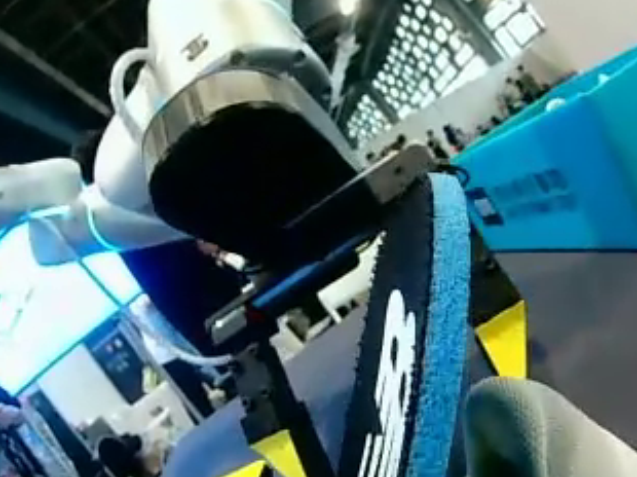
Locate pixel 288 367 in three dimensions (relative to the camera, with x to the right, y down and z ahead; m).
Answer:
(-0.057, 0.238, 0.781)

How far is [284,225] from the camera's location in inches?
7.37

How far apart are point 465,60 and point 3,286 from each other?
7365 mm

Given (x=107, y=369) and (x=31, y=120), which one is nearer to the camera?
(x=107, y=369)

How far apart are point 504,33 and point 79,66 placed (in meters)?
6.371

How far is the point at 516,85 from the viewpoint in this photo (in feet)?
20.621

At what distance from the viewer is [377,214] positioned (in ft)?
0.581

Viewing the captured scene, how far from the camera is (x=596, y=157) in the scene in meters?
0.299

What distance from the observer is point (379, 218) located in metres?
0.178

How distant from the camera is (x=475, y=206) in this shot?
554 mm

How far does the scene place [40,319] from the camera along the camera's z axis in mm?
1564

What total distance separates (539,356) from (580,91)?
19.81 inches

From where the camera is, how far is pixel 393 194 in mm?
172

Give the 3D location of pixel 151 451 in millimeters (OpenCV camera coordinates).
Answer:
(-1523, 1840, 3312)

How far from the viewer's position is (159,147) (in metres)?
0.145

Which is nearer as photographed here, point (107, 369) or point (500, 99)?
point (107, 369)

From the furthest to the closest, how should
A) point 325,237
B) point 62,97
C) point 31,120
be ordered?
point 62,97 → point 31,120 → point 325,237

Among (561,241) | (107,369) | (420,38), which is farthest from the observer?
(420,38)

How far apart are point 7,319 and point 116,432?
2233mm

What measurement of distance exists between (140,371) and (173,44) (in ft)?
15.274

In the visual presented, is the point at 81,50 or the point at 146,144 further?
the point at 81,50

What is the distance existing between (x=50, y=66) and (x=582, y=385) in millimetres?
6476

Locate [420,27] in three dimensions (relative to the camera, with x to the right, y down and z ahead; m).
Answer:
(1.809, -3.956, 7.198)
